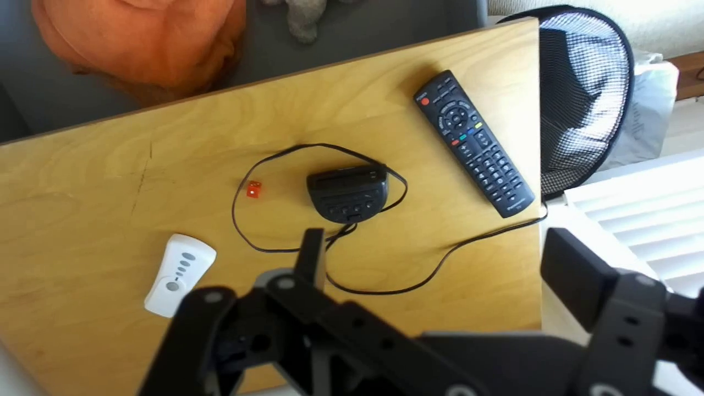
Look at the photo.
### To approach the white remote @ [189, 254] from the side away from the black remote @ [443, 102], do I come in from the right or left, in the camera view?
left

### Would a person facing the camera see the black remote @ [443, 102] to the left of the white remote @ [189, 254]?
yes

